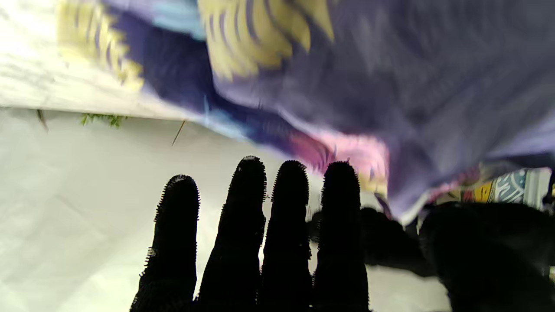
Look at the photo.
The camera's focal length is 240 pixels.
Question: Guess how far pixel (105, 227) is from the lens.
Answer: Depth: 58.8 centimetres.

Question: Would you say pixel (70, 56) is behind pixel (49, 278), depth-wise, from the camera's view? Yes or no?
Answer: No.

Question: How far is pixel (34, 186) from where the picture was taken?
Answer: 56.9 centimetres, roughly.

Question: Can you tell how far pixel (21, 98) is from the camera?
Answer: I'd say 42.0 centimetres.

